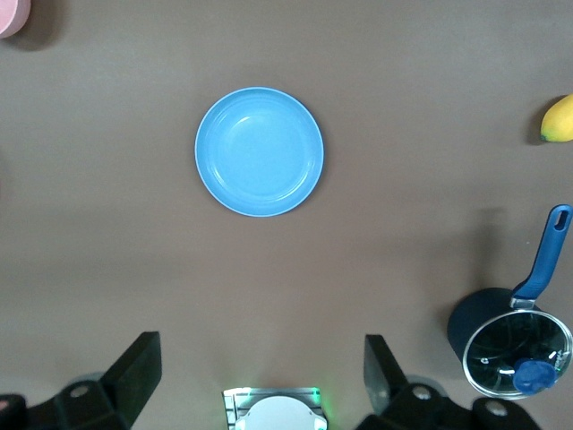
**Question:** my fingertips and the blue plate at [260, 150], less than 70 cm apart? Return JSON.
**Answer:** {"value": true}

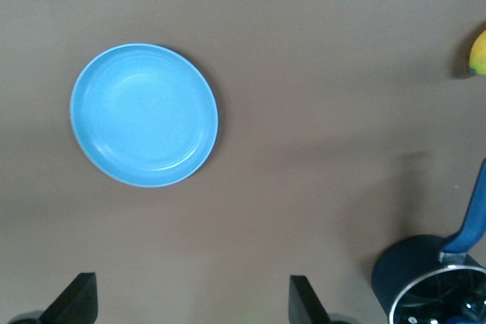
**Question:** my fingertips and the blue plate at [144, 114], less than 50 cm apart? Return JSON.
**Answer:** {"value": true}

